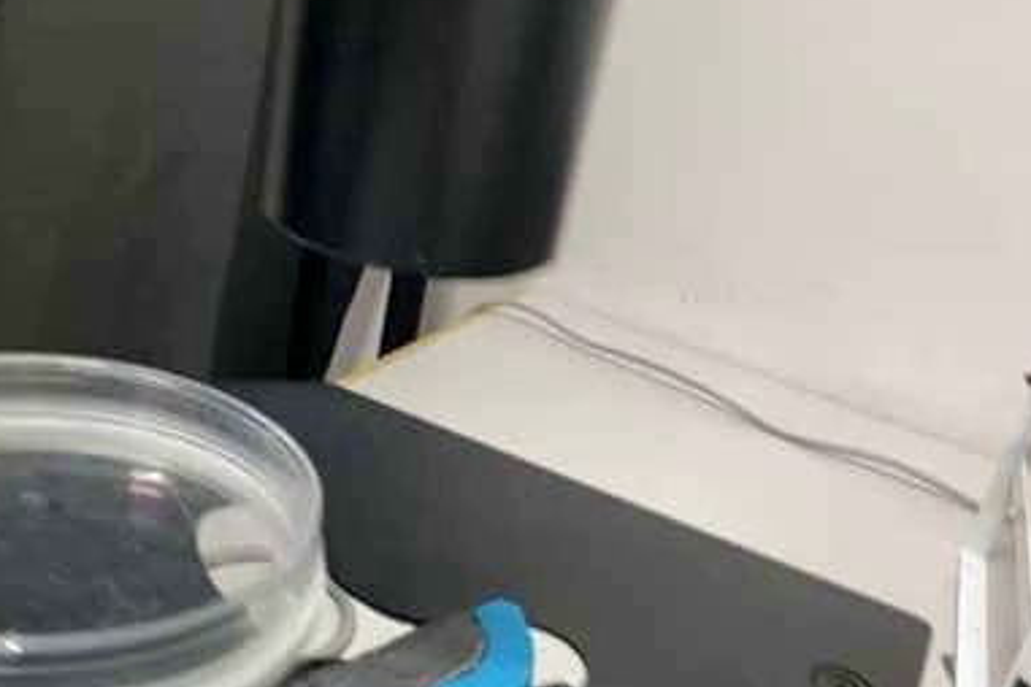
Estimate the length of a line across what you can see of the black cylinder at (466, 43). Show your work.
Physical size ~ 4.4 cm
Endpoints: (280, 23), (595, 57)
Size in pixels = sqrt((595 - 280)**2 + (57 - 23)**2) = 317 px
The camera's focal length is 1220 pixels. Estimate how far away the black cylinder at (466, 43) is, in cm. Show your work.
Depth = focal length * physical size / size in pixels = 1220 * 4.4 / 317 = 16.9 cm
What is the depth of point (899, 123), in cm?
79.7
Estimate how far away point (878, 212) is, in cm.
82.5
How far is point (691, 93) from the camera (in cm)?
85.4
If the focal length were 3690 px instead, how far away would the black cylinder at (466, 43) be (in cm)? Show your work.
Depth = focal length * physical size / size in pixels = 3690 * 4.4 / 317 = 51.2 cm
